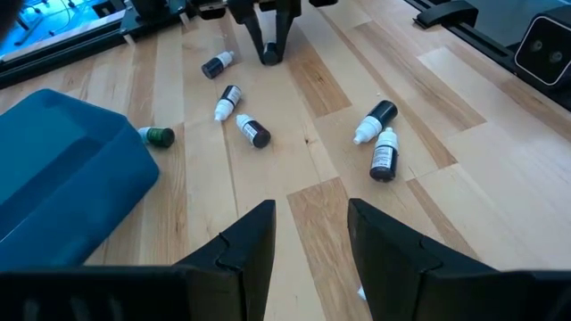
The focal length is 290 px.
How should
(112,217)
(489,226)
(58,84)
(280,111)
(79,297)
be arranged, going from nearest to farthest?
1. (79,297)
2. (489,226)
3. (112,217)
4. (280,111)
5. (58,84)

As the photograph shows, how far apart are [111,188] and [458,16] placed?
0.402 meters

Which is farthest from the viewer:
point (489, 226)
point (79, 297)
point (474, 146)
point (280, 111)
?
point (280, 111)

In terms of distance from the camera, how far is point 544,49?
0.737ft

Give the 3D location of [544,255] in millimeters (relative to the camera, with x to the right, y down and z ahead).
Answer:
(152, 54, 169)

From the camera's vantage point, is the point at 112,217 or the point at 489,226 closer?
the point at 489,226

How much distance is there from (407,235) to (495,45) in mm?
312

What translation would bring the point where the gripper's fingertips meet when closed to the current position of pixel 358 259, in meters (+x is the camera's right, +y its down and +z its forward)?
(0.013, 0.012, -0.016)

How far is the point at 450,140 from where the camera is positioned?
0.234 meters

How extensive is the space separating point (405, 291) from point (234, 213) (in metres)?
0.189

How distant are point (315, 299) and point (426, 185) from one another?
0.114 meters

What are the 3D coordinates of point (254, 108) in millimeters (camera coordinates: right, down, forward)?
(-36, -61, 318)

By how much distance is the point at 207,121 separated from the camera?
325 mm

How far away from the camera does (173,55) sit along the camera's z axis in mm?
447

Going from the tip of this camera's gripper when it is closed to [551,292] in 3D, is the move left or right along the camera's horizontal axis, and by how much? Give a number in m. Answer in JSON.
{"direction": "right", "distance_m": 0.022}

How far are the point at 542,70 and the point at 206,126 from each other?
0.310 metres

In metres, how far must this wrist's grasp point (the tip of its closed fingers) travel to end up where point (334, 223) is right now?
0.110

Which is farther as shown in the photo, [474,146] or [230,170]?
[230,170]

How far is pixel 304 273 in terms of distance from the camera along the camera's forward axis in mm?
196

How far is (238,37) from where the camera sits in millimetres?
433

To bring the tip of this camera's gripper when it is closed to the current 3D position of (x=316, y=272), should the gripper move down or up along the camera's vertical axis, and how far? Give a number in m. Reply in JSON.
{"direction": "down", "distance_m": 0.055}

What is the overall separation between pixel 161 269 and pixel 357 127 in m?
0.248

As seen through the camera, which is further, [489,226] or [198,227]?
[198,227]

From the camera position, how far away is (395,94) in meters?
0.281

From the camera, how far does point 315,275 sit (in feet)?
0.634

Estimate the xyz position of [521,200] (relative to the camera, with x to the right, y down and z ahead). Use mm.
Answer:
(157, 25, 192)

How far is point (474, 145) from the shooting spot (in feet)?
0.740
